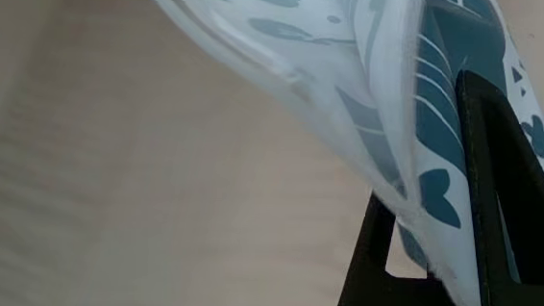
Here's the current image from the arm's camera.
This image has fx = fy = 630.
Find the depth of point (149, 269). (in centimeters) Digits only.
29.2
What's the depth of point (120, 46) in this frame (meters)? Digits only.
0.370
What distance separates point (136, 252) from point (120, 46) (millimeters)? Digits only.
127
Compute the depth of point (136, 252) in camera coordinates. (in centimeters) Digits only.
30.1
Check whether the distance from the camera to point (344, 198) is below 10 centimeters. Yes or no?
No
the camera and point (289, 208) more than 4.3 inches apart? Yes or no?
Yes
